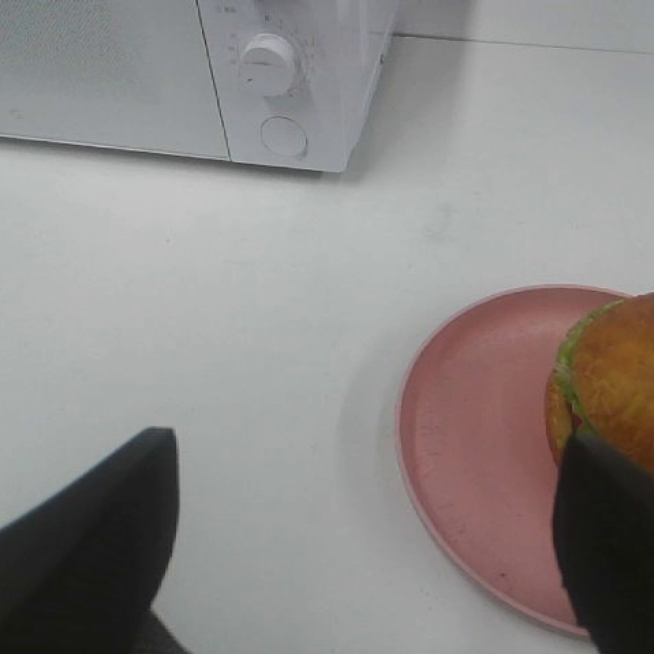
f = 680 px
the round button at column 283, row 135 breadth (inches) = 1.3
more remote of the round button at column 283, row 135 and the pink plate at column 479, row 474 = round button
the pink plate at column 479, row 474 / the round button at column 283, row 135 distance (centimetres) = 28.0
